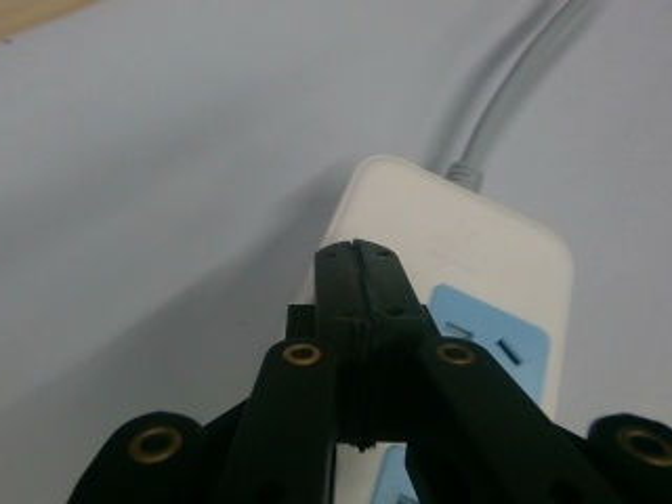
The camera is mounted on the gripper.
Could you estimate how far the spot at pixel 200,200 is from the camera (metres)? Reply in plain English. In camera coordinates, the spot at pixel 200,200 has a depth of 0.145 m.
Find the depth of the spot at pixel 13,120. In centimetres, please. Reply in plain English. The estimated depth of the spot at pixel 13,120 from the camera is 13.9 cm.
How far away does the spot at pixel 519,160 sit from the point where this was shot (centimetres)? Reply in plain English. The depth of the spot at pixel 519,160 is 18.8 cm.
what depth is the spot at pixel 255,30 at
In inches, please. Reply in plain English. The camera is separated from the spot at pixel 255,30 by 7.0 in.
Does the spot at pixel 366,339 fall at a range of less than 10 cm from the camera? yes
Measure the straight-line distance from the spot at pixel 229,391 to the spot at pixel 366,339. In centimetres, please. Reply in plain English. Taking depth into account, the spot at pixel 229,391 and the spot at pixel 366,339 are 6.4 cm apart.
